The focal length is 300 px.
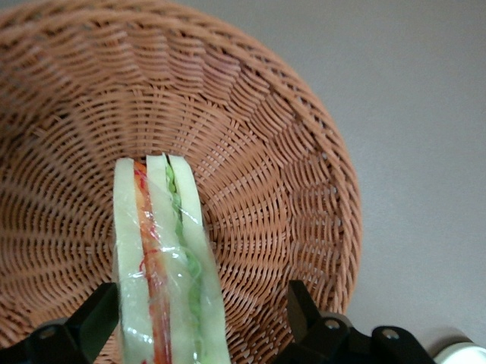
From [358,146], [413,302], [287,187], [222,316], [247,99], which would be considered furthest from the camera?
[413,302]

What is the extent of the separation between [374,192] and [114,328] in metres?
0.217

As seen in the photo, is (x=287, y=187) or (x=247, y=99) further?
(x=287, y=187)

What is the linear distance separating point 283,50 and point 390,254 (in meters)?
0.200

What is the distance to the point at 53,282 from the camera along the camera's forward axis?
21.4 centimetres

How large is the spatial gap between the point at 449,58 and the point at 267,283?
239 millimetres

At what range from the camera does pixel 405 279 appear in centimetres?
27.4

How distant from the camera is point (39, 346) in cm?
9.3

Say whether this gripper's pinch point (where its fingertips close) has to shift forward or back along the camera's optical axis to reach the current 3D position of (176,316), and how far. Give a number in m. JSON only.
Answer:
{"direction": "back", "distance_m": 0.019}

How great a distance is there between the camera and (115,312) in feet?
0.461

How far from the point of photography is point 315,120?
183mm

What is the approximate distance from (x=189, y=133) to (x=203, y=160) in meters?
0.022

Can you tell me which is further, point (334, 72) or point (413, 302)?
point (413, 302)

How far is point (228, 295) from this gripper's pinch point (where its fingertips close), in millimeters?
77

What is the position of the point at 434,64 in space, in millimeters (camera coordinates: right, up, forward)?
(157, 100, 242)

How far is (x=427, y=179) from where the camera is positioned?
0.851 feet

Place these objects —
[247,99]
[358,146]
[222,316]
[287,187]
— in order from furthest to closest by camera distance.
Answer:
[358,146], [287,187], [247,99], [222,316]

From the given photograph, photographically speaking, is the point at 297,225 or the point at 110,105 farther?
the point at 297,225

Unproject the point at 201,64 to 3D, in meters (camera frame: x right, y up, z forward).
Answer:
(-0.027, 0.076, 0.183)

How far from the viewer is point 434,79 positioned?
244 mm

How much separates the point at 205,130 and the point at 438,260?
0.246 m

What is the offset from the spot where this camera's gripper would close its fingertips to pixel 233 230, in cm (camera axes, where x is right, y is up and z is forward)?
(0.3, 1.8, 6.4)

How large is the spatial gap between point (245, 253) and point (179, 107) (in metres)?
0.120

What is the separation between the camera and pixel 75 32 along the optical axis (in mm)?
161

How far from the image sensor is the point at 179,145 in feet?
0.697

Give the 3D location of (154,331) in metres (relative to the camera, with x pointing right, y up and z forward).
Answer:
(-0.043, -0.069, 0.139)

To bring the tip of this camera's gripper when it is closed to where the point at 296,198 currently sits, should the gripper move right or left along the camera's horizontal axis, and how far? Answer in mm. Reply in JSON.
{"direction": "right", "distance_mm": 51}
